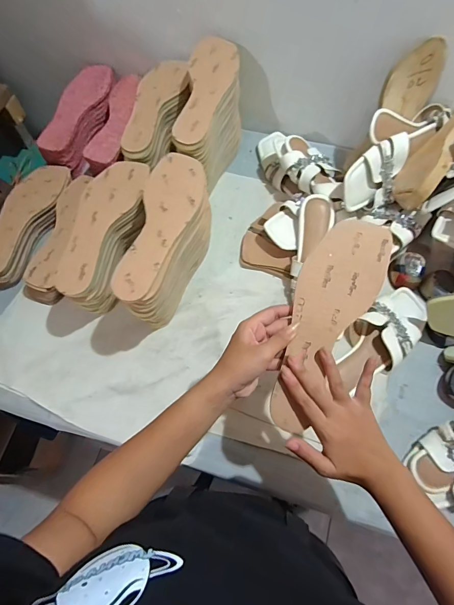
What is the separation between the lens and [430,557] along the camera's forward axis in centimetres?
32.0

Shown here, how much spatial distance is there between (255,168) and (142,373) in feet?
1.57

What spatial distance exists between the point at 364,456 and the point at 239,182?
0.56 metres

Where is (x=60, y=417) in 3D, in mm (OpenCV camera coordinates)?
(-256, 176, 536)

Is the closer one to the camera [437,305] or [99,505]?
[99,505]

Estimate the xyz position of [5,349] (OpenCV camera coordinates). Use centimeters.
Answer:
(-36.7, 7.8, 57.8)

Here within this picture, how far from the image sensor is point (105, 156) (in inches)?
25.85

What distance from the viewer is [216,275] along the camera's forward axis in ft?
2.11

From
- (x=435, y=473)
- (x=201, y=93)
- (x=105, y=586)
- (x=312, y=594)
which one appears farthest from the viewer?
(x=201, y=93)

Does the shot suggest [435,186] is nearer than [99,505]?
No

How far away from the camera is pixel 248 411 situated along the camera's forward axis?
53.0 cm

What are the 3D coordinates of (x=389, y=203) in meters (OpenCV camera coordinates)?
(0.274, -0.167, 0.585)

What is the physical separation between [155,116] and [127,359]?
421 millimetres

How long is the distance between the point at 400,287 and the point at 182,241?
0.39 m

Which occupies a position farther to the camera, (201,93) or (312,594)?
(201,93)

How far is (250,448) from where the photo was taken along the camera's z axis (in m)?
0.52

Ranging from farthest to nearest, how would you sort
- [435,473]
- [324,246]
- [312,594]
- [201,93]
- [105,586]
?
[201,93] → [435,473] → [324,246] → [312,594] → [105,586]

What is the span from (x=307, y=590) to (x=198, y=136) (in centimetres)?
55.1

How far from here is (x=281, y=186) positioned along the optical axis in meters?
0.70

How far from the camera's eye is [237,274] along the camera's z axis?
640 mm

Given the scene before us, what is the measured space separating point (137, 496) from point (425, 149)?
638 millimetres

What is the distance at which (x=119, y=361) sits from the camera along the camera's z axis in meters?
0.57

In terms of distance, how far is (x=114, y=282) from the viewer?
0.44 metres
